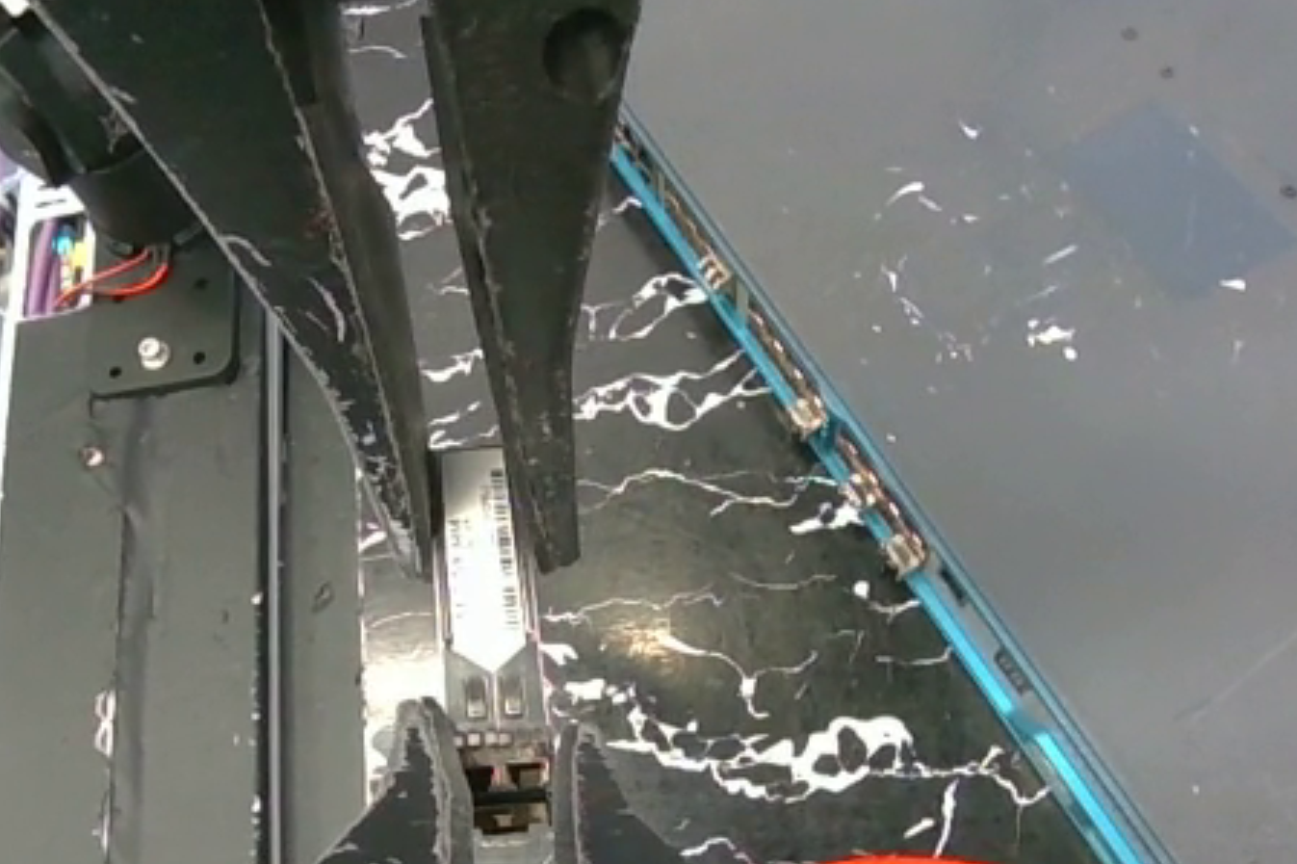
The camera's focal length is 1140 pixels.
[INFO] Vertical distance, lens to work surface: 41.6 centimetres
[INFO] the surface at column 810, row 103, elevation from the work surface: 4.4 centimetres
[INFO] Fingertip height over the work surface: 27.1 centimetres
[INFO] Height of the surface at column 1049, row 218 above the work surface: 4.3 centimetres
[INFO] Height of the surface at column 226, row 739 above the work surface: 0.0 centimetres
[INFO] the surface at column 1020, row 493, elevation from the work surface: 4.3 centimetres
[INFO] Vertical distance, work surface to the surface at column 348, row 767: 0.0 centimetres
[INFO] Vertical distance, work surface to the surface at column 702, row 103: 4.4 centimetres
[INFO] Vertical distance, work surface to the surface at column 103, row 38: 35.2 centimetres
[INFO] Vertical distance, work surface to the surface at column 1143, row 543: 4.4 centimetres
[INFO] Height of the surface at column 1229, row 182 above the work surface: 4.4 centimetres
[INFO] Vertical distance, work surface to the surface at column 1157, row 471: 4.3 centimetres
